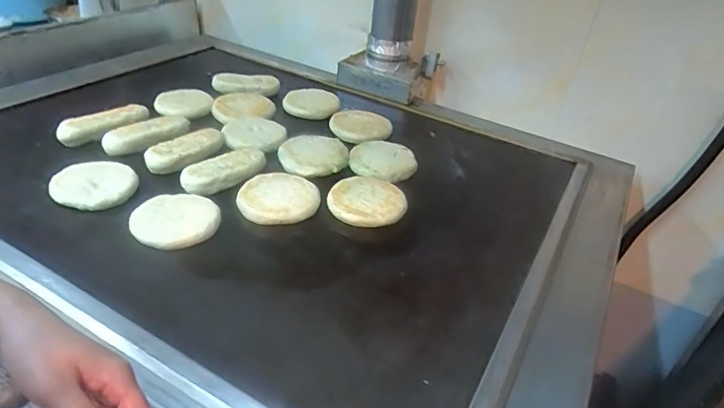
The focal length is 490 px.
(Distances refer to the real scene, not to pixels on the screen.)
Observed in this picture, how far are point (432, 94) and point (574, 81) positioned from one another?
352 mm

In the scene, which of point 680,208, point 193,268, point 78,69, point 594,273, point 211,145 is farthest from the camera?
point 78,69

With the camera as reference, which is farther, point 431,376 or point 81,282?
point 81,282

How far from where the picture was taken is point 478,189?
0.930 m

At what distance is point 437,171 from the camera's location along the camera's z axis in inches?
37.37

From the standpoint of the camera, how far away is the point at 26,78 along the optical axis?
111.5 cm

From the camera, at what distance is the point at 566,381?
0.550 m

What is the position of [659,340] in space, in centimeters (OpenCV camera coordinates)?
(81.3, 37.3, 134.4)

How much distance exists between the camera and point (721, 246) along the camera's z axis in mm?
1081

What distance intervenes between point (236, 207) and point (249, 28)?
977 mm

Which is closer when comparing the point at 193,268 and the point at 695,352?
the point at 193,268

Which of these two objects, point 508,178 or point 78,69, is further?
point 78,69

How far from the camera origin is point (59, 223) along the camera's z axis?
2.302 ft

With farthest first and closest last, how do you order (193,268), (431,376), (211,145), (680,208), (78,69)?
(78,69) > (680,208) > (211,145) > (193,268) > (431,376)

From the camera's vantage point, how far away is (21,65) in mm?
1121

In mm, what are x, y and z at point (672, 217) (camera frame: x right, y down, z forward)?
(686, 30, 1083)

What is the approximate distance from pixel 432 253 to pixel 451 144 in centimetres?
38.5

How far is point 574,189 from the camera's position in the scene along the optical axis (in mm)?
900

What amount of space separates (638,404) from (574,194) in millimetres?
841

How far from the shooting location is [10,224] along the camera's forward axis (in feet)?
2.221

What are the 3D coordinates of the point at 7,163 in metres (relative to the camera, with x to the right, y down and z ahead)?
(-0.586, -0.066, 0.820)

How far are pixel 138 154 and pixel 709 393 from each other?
1327 millimetres

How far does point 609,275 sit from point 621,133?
69.6 centimetres
